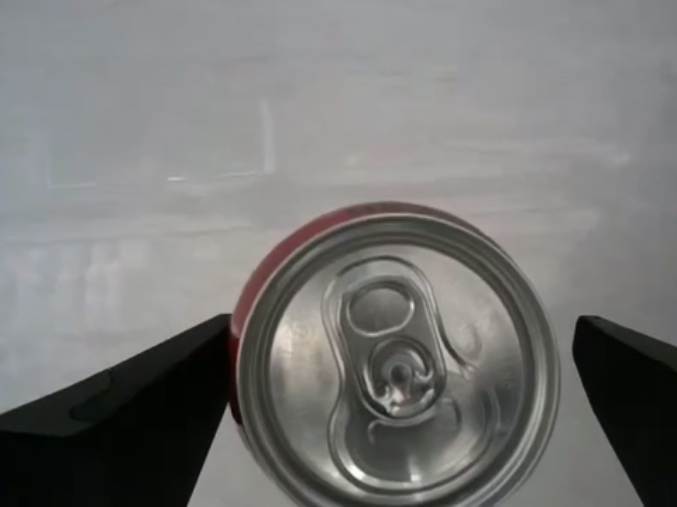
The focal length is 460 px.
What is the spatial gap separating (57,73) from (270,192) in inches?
4.32

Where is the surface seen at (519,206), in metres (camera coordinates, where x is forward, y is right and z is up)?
(0.206, 0.082, 0.021)

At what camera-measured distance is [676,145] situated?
0.690 ft

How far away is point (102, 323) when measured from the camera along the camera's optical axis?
0.198 meters

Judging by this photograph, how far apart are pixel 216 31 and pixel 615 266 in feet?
0.695

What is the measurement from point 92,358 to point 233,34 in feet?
0.513

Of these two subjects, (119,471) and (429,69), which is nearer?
(119,471)

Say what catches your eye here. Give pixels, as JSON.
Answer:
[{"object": "upright red can", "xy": [394, 358]}]

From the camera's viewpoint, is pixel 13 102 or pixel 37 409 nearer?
pixel 37 409

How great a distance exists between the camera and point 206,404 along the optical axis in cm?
9.2

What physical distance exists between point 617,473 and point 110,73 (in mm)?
288

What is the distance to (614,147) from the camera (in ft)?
0.686

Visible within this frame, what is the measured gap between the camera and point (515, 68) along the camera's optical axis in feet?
0.690

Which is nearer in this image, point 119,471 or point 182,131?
point 119,471

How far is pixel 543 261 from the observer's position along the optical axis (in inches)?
8.03

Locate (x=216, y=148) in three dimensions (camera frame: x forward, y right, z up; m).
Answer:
(0.205, -0.054, 0.047)

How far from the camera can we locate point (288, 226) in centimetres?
20.2

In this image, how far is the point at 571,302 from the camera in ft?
0.666
